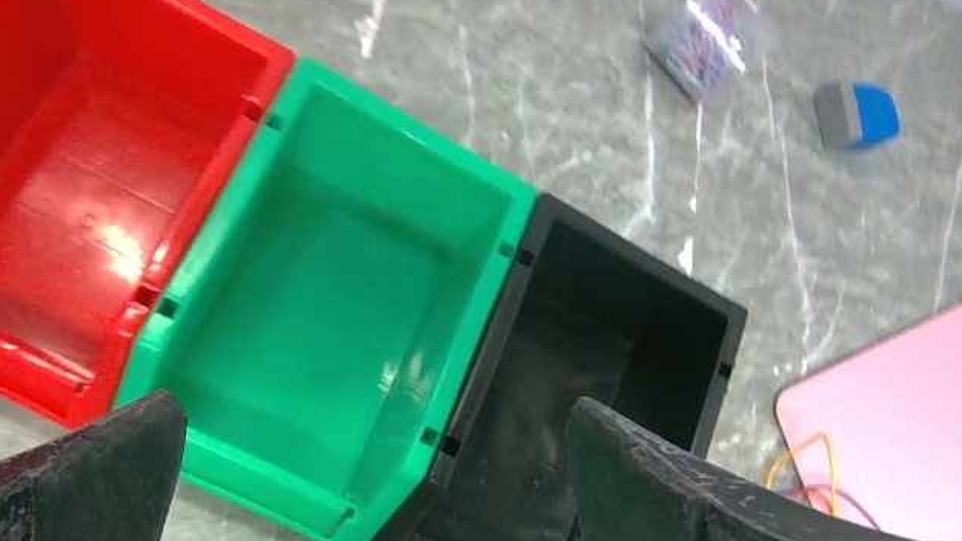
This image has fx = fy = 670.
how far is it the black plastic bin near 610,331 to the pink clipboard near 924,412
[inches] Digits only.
9.7
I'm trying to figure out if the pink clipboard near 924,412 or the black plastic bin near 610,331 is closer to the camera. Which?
black plastic bin
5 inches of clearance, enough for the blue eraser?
yep
